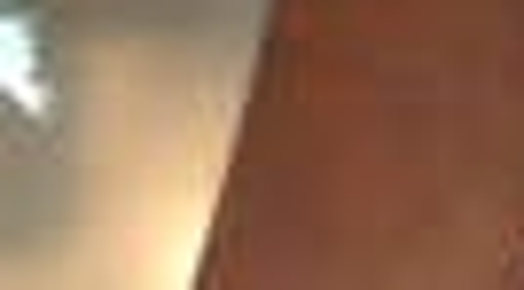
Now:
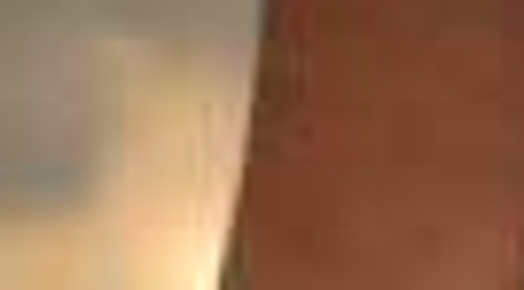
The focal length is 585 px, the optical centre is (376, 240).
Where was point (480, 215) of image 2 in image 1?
[480, 196]
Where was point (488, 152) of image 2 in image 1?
[492, 132]
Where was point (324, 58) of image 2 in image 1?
[327, 23]
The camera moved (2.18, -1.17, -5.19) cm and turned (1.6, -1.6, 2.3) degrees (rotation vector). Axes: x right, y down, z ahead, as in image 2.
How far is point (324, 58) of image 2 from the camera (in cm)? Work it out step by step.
Same point in image 1: (327, 23)
Lens distortion: too large to triangulate
Depth by eye: about 102.2 cm
